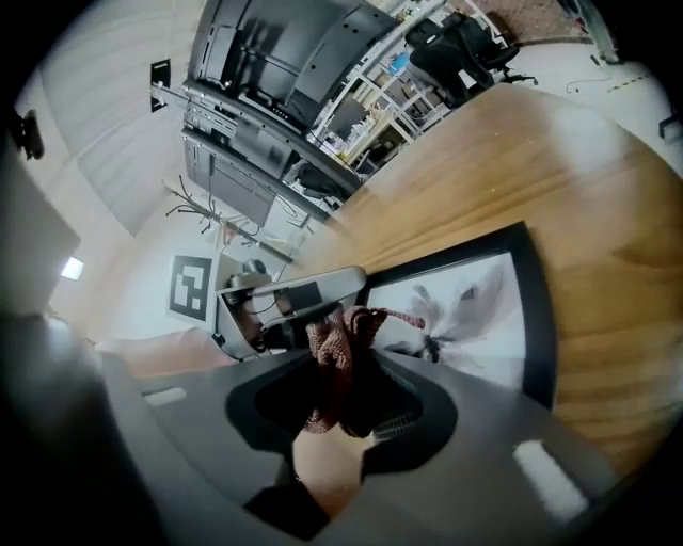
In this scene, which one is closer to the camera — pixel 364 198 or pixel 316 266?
pixel 364 198

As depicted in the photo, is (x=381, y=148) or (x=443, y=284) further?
(x=381, y=148)

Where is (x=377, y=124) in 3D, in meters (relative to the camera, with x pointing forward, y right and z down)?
(1.411, 0.377, -1.665)

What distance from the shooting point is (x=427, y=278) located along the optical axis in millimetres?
116

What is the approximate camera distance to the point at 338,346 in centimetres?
9.0

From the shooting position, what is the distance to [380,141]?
8.123 ft

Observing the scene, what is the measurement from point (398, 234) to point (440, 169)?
11.4 cm

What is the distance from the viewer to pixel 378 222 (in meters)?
0.258

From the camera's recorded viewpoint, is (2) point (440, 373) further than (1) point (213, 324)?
No

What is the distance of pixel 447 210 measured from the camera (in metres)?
0.141

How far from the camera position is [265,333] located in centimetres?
12.8

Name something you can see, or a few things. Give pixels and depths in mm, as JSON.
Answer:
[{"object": "reddish cloth", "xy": [333, 347], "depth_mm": 90}]

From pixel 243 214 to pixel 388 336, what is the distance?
1.174 m

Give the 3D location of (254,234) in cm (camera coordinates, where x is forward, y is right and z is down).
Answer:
(107.4, -64.9, -28.1)

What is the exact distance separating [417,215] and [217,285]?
0.723 feet

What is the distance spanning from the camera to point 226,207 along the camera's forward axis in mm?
922

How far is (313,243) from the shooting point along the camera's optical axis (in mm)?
659

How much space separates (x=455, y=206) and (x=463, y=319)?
11.6 cm
